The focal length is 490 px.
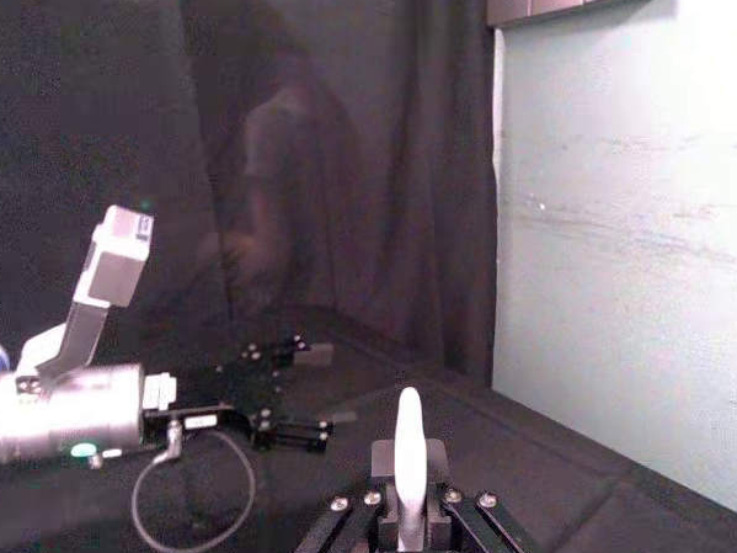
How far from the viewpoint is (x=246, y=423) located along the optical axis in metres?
0.36

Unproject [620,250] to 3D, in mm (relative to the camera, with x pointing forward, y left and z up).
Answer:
(735, -387, 40)

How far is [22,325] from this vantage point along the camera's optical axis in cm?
70.2

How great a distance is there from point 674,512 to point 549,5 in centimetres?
67.8

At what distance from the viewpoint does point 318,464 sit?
470 mm

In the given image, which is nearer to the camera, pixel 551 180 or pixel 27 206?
pixel 27 206

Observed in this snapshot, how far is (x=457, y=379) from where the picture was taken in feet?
2.02

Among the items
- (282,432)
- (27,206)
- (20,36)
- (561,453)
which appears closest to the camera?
(282,432)

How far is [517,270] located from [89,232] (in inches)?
28.03

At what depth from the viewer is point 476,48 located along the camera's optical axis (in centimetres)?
81.3

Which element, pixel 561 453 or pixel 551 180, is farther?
pixel 551 180

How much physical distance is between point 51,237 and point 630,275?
0.85 meters

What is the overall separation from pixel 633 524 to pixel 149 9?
31.53 inches

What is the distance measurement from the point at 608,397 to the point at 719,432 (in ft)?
0.52

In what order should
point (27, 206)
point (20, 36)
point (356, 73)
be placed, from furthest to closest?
1. point (356, 73)
2. point (27, 206)
3. point (20, 36)

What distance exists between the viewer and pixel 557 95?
2.518 feet

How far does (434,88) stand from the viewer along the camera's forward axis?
0.82 metres

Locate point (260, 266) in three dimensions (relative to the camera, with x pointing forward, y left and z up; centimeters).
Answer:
(83.8, 18.6, 1.7)

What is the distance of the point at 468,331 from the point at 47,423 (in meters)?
0.74

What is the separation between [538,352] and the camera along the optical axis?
0.90 meters

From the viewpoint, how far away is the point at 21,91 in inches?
24.40

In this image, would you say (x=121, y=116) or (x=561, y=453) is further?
(x=121, y=116)

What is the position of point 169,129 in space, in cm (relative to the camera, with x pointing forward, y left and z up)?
(70.5, 29.0, 21.3)
